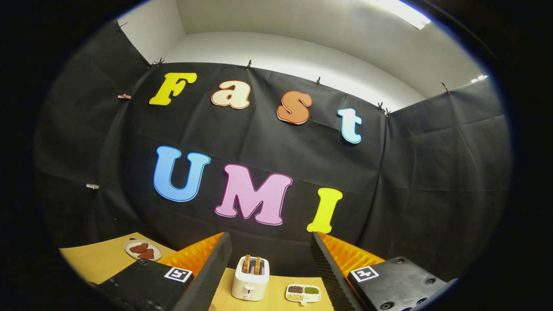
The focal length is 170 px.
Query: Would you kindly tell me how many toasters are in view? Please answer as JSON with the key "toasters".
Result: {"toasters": 1}
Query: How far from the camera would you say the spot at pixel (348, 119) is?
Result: around 0.932 metres
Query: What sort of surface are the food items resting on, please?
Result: They are on a light, wood-coloured tabletop.
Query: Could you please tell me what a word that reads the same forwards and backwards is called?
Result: Such a word is called a palindrome.
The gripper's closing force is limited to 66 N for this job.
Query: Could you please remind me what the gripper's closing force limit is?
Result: The closing force limit is 66 N.
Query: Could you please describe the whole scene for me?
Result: A two-fingered gripper with orange and black jaws reaches over a light wooden surface that holds a white toaster, a plate of food and a small divided dish. Behind it, large colourful letters are fixed to a black cloth backdrop. The view is rounded at the edges, as with a fisheye lens.
